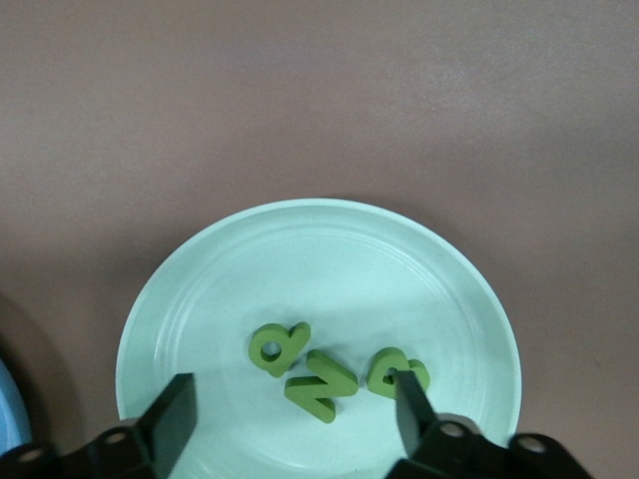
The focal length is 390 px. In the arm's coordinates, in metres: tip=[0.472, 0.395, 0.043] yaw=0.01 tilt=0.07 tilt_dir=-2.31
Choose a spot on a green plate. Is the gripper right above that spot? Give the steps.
Green plate: pixel (353, 269)
Spot straight below the gripper: (303, 346)
Error right in the image ≈ 0.026 m
Error up in the image ≈ 0.039 m
Image right, in the arm's axes = (cos(yaw), sin(yaw)) = (cos(0.01), sin(0.01)) = (1.000, 0.010)
Image up, in the arm's axes = (-sin(yaw), cos(yaw)) = (-0.010, 1.000)
Move = error right × image right + error up × image up = 0.026 × (1.000, 0.010) + 0.039 × (-0.010, 1.000) = (0.026, 0.039) m
New position = tip + move = (0.472, 0.395) + (0.026, 0.039) = (0.498, 0.434) m
Distance to move = √(0.026² + 0.039²) = 0.047 m
Lined up (within 0.02 m)? 0.047 ≥ 0.02, so no
